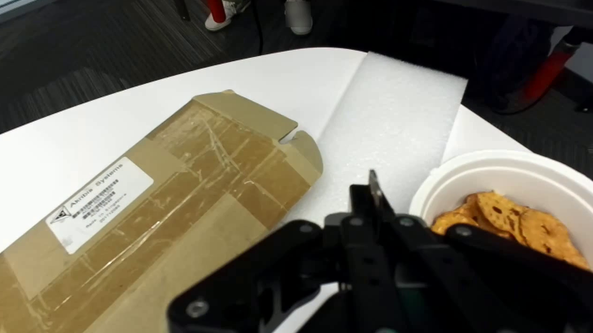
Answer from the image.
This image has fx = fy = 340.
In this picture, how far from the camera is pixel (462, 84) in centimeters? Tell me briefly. It's 37.3 centimeters away.
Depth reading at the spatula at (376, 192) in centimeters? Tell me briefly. Close to 15.4 centimeters.
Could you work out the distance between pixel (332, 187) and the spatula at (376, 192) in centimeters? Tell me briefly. My estimate is 15.9 centimeters.
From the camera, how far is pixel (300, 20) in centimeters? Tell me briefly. Pixel (300, 20) sits about 154.3 centimeters away.
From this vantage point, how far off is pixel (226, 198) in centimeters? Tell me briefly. Around 24.9 centimeters.
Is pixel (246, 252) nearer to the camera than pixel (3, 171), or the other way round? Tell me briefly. Pixel (246, 252), by the look of it.
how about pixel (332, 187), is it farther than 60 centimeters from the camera nope
